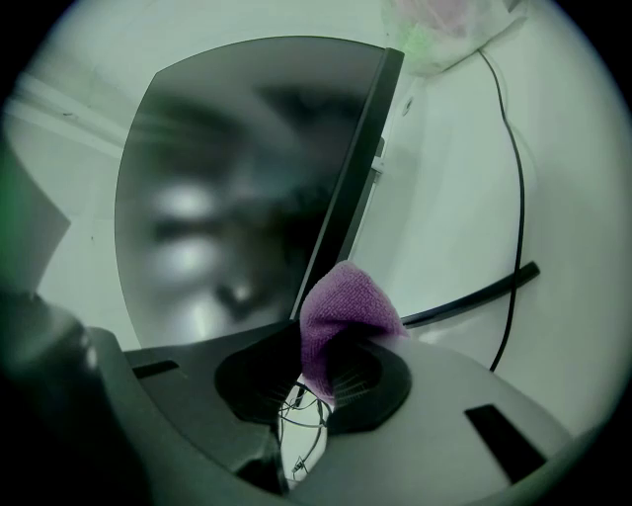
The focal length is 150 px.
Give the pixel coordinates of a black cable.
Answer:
(521,208)

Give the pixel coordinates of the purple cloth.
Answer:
(340,306)

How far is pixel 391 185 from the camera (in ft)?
1.173
